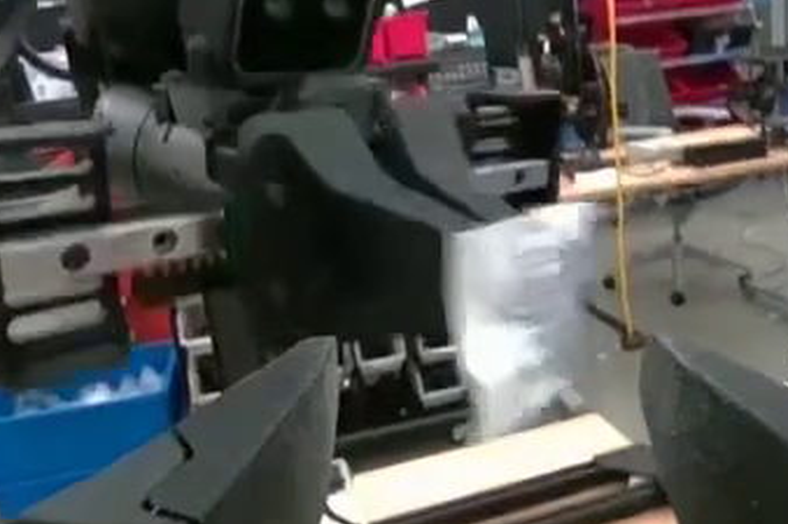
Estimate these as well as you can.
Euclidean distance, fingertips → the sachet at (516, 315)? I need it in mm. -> ~37 millimeters.
